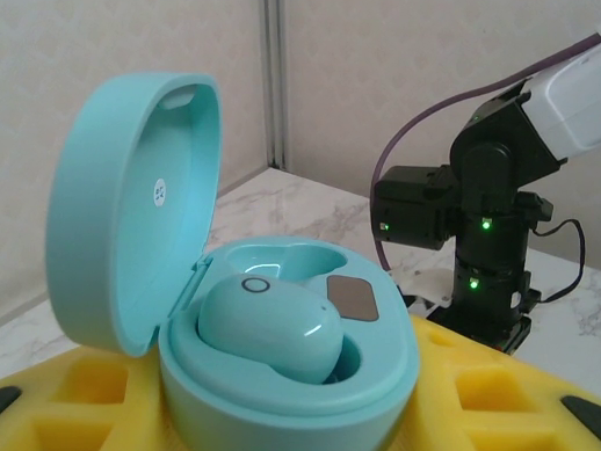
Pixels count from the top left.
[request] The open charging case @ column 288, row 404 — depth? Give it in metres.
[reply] 0.063 metres.
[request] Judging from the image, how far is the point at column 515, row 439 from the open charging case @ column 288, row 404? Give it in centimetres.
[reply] 3.2 centimetres.
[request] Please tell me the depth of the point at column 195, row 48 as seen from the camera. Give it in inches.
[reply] 27.4 inches.
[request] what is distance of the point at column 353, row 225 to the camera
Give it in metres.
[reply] 0.723 metres.
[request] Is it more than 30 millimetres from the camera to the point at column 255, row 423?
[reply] Yep.
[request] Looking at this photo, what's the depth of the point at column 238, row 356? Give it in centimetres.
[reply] 7.1 centimetres.
